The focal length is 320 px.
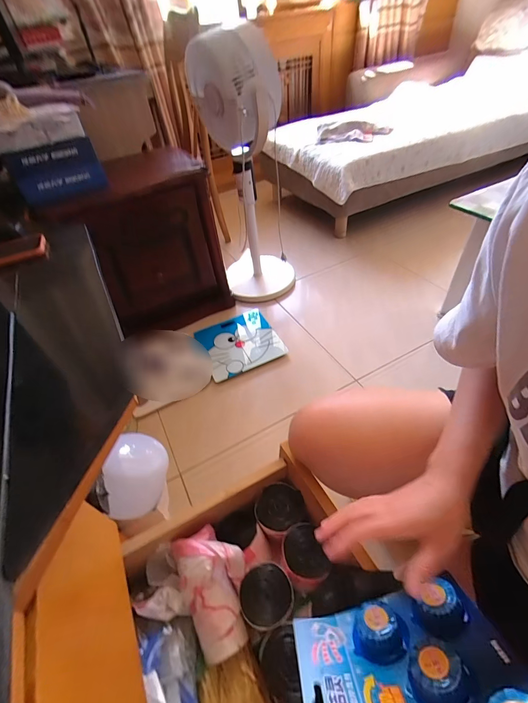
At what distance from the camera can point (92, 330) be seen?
5.724ft

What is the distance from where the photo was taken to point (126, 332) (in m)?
1.191

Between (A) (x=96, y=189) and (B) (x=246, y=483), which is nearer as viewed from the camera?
(B) (x=246, y=483)

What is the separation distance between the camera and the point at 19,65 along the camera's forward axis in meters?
1.162

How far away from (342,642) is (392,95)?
8.215ft

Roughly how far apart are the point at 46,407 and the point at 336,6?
2754mm

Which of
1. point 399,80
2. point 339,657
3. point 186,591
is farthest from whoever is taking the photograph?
point 399,80

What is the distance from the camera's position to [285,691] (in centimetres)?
40.4

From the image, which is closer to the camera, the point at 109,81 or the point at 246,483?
the point at 246,483

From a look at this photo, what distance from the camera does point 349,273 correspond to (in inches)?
60.34

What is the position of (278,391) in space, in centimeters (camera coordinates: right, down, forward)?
(4.5, 12.8, 102.4)

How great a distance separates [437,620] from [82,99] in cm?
149.1

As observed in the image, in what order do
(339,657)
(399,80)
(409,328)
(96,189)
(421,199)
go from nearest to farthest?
(339,657) → (96,189) → (409,328) → (421,199) → (399,80)

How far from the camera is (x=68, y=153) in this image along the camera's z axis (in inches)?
34.18

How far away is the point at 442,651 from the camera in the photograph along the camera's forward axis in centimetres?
32.5

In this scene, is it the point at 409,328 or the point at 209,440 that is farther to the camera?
the point at 409,328

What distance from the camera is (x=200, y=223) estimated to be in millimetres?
1144

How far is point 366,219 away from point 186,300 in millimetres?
1047

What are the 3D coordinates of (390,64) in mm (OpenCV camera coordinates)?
(843, -1912, 2101)

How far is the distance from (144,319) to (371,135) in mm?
1386

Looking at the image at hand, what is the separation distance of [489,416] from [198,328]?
1.097m

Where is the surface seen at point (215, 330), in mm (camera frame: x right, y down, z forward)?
(-188, -80, 1218)

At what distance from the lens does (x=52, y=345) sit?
5.490 feet
